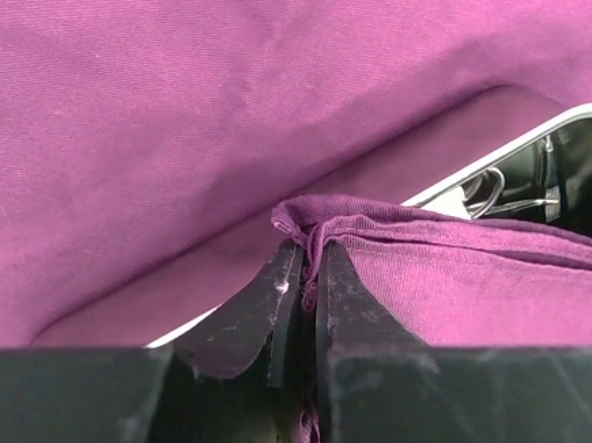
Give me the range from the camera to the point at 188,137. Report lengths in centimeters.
Roughly 16.7 cm.
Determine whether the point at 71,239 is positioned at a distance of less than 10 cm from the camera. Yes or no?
No.
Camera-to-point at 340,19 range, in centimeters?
Roughly 15.9 cm.
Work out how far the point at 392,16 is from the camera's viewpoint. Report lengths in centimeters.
Roughly 16.3 cm.
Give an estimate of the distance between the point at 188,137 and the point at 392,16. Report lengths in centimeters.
Roughly 7.5 cm.
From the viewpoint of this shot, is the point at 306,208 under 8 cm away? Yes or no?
No.
